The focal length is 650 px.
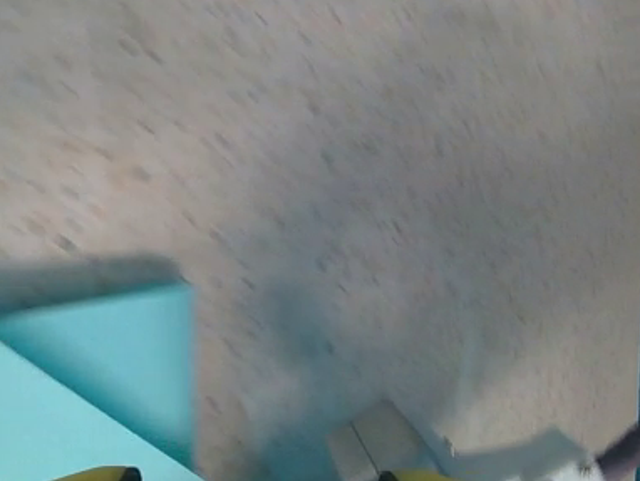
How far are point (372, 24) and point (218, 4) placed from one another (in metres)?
0.08

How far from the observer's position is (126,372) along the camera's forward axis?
0.17m

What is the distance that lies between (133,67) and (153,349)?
2.98 inches

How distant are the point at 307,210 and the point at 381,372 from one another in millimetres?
81

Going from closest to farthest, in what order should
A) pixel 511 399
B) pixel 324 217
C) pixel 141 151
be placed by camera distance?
pixel 141 151 → pixel 324 217 → pixel 511 399

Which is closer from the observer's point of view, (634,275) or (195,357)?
(195,357)

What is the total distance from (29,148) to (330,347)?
131 mm

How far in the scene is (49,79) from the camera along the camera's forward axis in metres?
0.15

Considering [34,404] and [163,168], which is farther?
[163,168]

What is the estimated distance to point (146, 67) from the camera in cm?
16.9

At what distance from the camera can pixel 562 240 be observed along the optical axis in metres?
0.40

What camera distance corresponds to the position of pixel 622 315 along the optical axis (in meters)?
0.51

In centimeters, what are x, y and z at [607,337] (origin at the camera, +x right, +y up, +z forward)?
(20.3, -6.9, 48.3)

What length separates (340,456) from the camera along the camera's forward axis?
178mm

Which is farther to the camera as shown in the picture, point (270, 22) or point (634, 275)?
point (634, 275)

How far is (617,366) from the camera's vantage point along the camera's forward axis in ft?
1.66

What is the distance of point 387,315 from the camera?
10.43 inches

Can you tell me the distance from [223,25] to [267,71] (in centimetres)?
2.1

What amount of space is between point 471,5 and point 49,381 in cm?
24.2

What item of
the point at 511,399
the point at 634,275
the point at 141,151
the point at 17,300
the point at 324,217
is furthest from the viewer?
the point at 634,275

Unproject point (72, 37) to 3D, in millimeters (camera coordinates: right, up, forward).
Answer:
(-59, 49, 153)

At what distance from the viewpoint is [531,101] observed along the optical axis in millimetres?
355

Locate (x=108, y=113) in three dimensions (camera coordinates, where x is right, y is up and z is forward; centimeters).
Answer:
(-5.4, 3.2, 16.1)
